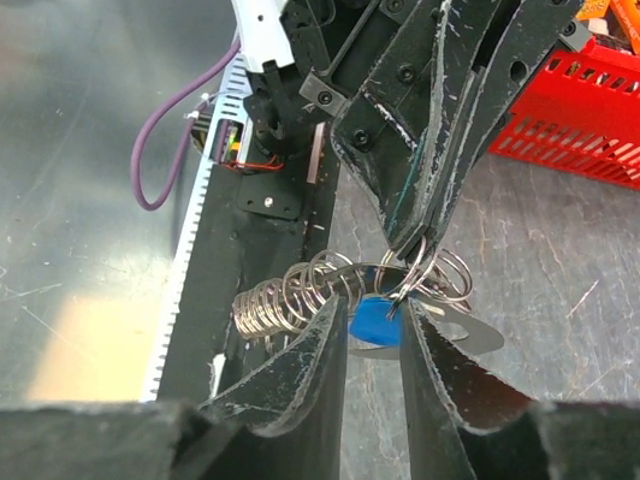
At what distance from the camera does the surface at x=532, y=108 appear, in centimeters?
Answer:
Somewhere near 52.0 cm.
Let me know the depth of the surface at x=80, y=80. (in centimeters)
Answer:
Roughly 61.2 cm from the viewpoint.
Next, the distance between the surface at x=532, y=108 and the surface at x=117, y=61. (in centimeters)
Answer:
~46.8 cm
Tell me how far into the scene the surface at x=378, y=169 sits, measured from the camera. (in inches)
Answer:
It's 7.6 in away.
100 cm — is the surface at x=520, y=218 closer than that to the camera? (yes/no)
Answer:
yes
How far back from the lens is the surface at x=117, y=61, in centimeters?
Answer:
Around 62.4 cm.
